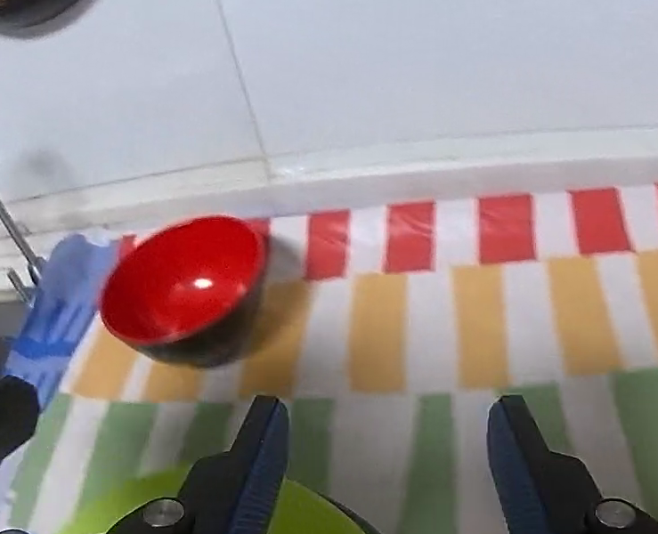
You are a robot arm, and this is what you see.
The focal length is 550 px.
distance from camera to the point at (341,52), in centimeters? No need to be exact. 35 centimeters.
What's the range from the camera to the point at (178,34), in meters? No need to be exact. 0.35 meters.
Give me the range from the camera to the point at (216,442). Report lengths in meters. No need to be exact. 0.30 meters.
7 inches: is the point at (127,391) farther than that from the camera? Yes.
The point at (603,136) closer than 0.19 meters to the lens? No.
